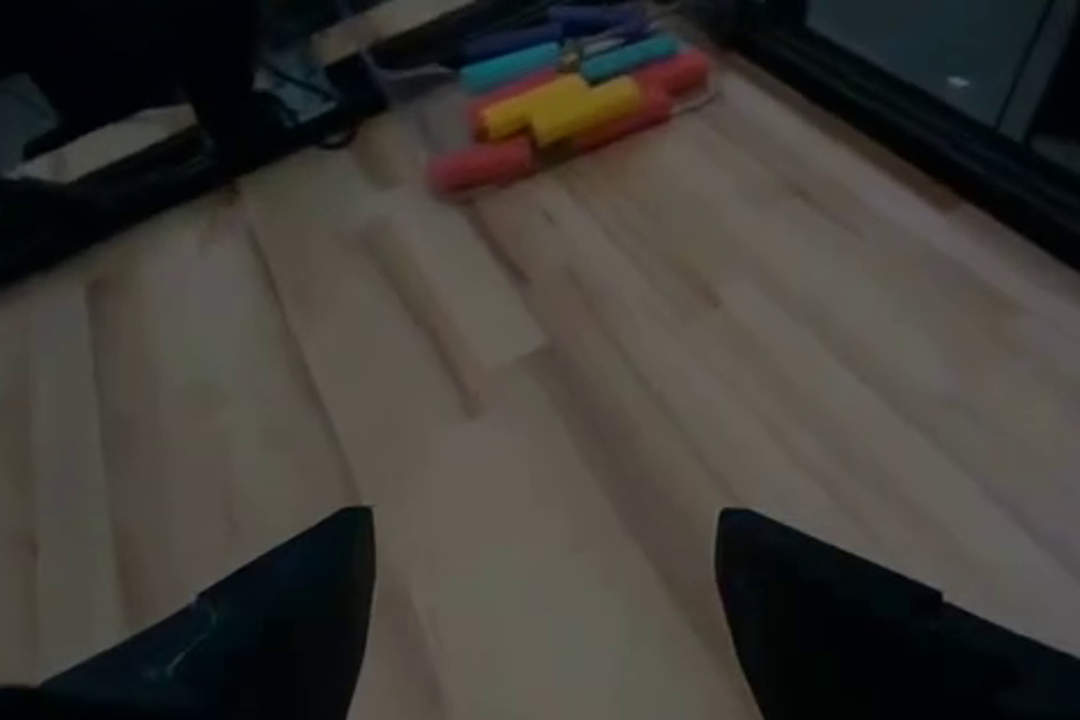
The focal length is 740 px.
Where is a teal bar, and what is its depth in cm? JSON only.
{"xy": [499, 71], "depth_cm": 55.5}
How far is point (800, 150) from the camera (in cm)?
48.2
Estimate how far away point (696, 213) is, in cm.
46.8
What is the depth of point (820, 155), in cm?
47.6
